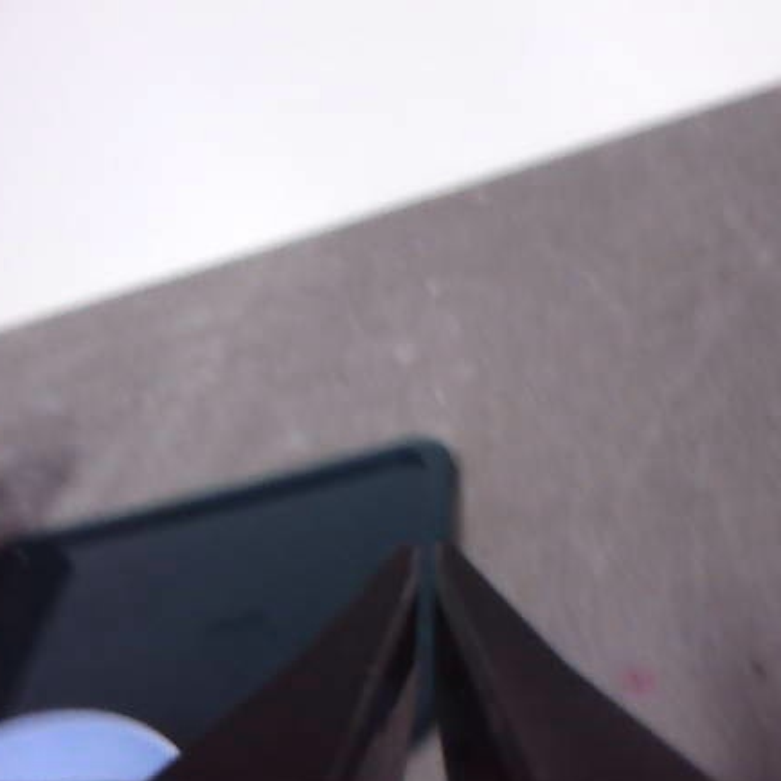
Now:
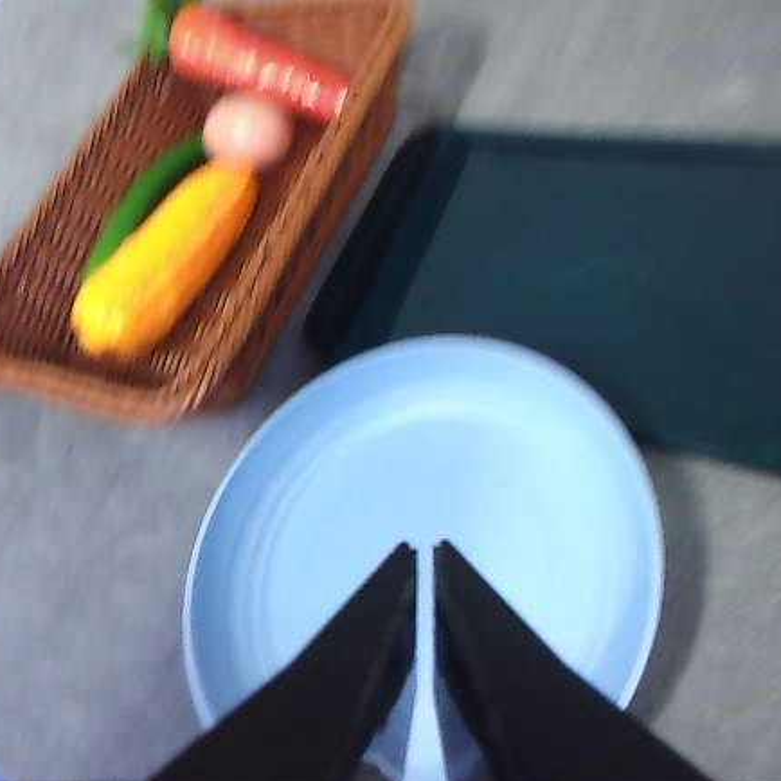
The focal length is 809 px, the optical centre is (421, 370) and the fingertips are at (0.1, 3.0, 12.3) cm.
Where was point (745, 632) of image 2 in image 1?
out of view
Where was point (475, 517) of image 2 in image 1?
out of view
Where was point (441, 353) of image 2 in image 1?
[21, 740]
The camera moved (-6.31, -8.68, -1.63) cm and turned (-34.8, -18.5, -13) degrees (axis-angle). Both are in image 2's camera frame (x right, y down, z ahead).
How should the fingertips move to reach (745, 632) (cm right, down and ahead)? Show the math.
Match in image 1: out of view, so can't triangulate
Estimated depth ≈ 28.4 cm
Right of the camera = (x - centre x) * depth / focal length = (745 - 421) * 28.4 / 809 = 11.4 cm
Down from the camera = (y - centre y) * depth / focal length = (632 - 370) * 28.4 / 809 = 9.2 cm
From the fingertips = (right, down, depth) - fingertips = (11.4, 9.2, 28.4) - (0.1, 3.0, 12.3) = (11.3, 6.2, 16.1) cm
Between the fingers? no
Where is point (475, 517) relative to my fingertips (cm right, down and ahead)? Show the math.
Match in image 1: out of view, so can't triangulate
Estimated depth ≈ 34.3 cm
Right of the camera = (x - centre x) * depth / focal length = (475 - 421) * 34.3 / 809 = 2.3 cm
Down from the camera = (y - centre y) * depth / focal length = (517 - 370) * 34.3 / 809 = 6.2 cm
From the fingertips = (right, down, depth) - fingertips = (2.3, 6.2, 34.3) - (0.1, 3.0, 12.3) = (2.2, 3.2, 22.0) cm
Between the fingers? no
